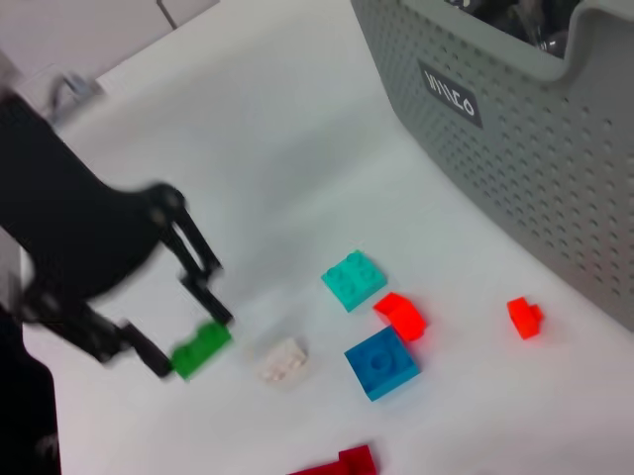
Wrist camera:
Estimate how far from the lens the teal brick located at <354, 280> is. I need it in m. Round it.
0.38 m from the camera.
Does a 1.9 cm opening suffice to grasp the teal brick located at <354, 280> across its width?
no
